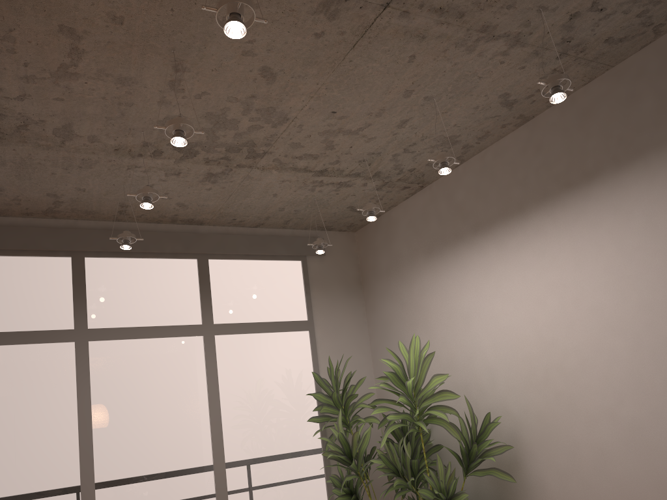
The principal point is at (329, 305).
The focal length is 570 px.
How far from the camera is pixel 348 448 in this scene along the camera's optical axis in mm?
4452

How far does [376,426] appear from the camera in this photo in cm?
558

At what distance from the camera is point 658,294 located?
10.2 feet

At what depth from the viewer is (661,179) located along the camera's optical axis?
3.08 metres

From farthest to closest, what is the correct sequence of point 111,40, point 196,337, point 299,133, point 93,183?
point 196,337 > point 93,183 > point 299,133 > point 111,40

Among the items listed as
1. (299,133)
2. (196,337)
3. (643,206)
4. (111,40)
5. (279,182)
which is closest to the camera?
(111,40)

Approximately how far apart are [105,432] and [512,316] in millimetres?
3186

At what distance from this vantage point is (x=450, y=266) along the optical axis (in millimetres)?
4626

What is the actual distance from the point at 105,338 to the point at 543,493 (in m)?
3.46

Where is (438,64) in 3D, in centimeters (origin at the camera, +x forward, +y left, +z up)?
(308, -58, 129)

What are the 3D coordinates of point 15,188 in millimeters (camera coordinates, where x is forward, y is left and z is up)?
(3982, 2174, 813)

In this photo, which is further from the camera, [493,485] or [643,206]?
[493,485]

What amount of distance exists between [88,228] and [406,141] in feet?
8.77

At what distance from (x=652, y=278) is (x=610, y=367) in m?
0.58

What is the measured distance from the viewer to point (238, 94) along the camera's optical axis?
3.14 meters

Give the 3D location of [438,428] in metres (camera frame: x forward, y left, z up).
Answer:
(4.81, -0.91, -1.03)

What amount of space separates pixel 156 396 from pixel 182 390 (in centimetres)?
21

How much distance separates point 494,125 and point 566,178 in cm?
62

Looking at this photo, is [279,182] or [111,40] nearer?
[111,40]

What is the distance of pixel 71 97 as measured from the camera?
9.80ft

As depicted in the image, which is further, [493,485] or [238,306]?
[238,306]

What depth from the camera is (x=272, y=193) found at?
15.2 feet

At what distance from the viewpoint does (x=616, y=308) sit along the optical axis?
3.34 m
